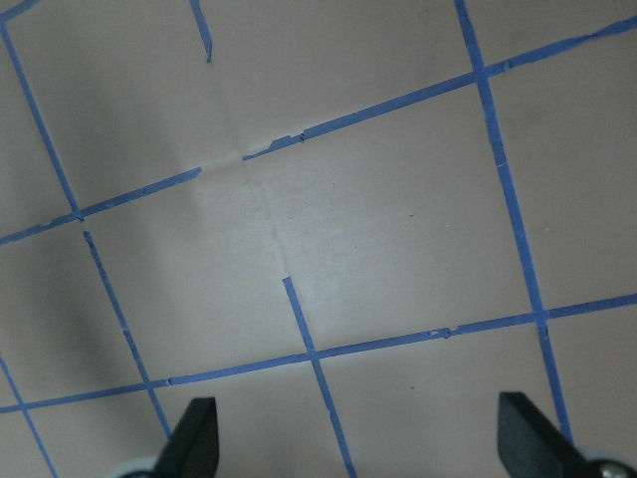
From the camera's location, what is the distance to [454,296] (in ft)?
1.55

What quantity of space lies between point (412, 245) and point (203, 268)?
24.2cm

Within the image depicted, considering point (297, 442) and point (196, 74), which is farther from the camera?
point (297, 442)

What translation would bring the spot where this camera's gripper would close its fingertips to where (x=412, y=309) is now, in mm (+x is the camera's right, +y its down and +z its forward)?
(86, 15, 328)

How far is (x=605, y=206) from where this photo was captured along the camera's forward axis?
1.369 ft

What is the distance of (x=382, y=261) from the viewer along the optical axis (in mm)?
483

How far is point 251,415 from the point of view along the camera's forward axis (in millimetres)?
577

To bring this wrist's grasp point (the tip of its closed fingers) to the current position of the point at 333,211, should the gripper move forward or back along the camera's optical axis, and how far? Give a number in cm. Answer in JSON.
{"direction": "forward", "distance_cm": 32.2}

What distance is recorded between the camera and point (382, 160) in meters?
0.46

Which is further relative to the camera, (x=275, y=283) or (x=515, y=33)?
(x=275, y=283)

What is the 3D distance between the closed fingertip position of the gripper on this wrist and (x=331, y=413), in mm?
414

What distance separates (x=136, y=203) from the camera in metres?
0.54

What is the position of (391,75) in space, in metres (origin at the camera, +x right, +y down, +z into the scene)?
(0.067, -0.155, 0.433)

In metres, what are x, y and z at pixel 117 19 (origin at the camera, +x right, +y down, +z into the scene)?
(-0.215, -0.235, 0.490)

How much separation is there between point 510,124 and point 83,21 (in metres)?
0.46

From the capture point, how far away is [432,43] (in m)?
0.42

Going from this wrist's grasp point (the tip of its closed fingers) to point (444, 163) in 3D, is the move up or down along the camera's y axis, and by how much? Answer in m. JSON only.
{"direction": "up", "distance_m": 0.131}

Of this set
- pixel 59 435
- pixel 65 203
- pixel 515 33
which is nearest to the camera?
pixel 515 33

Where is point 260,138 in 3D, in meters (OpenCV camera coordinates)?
(-0.062, -0.106, 0.482)

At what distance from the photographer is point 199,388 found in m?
0.58

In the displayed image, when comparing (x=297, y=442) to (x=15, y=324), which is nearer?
(x=297, y=442)

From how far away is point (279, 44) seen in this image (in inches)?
17.82

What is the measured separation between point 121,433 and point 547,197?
2.017 feet

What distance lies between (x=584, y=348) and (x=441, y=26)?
1.105ft

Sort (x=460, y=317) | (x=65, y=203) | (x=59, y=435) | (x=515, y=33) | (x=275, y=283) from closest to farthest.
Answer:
1. (x=515, y=33)
2. (x=460, y=317)
3. (x=275, y=283)
4. (x=65, y=203)
5. (x=59, y=435)

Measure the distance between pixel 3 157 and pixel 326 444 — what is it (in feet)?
1.76

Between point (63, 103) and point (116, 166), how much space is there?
0.10m
